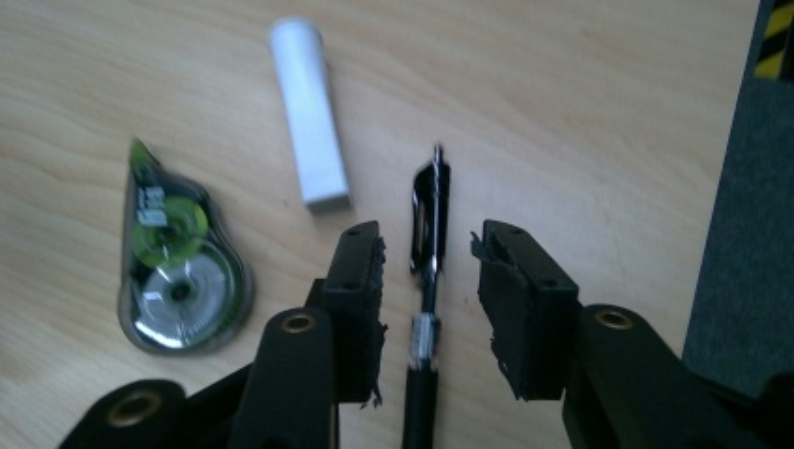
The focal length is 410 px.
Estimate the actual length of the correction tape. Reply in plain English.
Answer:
The estimate for the length of the correction tape is 7.0 centimeters.
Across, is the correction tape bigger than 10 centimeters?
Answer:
No
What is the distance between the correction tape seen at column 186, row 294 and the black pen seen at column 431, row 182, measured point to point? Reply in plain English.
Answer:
A string stretched from the correction tape seen at column 186, row 294 to the black pen seen at column 431, row 182 would measure 11.2 centimeters.
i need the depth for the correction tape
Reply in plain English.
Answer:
The range from the camera to the correction tape is 15.9 centimeters.
